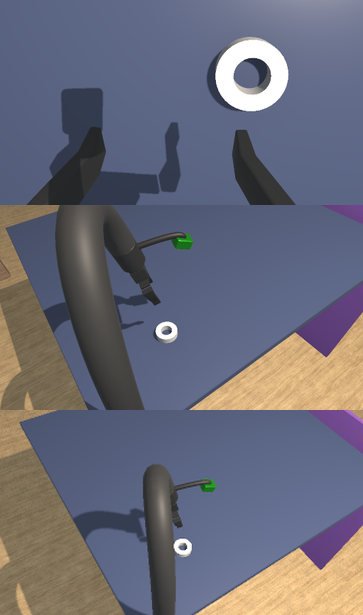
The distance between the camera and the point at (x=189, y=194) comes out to 32 centimetres.
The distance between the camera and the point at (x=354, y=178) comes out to 29 centimetres.
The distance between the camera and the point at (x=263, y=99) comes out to 25 centimetres.
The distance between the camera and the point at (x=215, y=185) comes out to 31 centimetres.
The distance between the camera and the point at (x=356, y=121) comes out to 27 centimetres.
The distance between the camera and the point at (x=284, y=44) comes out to 25 centimetres.
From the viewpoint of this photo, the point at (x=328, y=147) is 28 centimetres away.
